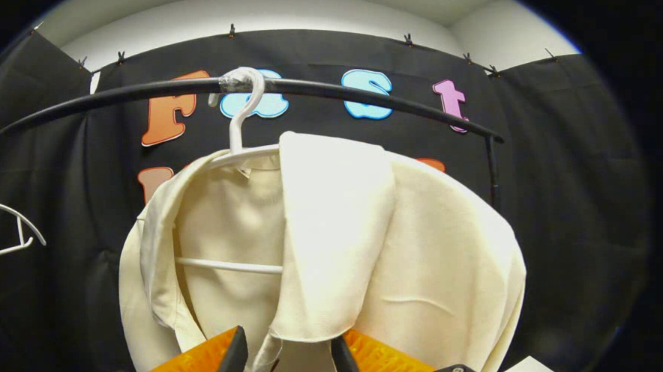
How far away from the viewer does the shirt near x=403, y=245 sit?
The shirt near x=403, y=245 has a depth from the camera of 13.6 centimeters.
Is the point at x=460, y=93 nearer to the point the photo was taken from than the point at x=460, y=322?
No
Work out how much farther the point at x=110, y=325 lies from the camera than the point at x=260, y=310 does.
With the point at x=260, y=310 set to zero depth, the point at x=110, y=325 sits at 28.0 centimeters.
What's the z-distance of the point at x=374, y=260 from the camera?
Seen from the camera, the point at x=374, y=260 lies at a depth of 12.8 centimeters.
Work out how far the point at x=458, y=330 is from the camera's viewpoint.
The point at x=458, y=330 appears at a camera distance of 10.6 centimeters.
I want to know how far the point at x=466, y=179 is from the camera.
The camera sees the point at x=466, y=179 at a depth of 90.4 centimeters.
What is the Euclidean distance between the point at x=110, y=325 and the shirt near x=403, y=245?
A straight line from the point at x=110, y=325 to the shirt near x=403, y=245 would be 112.1 centimeters long.
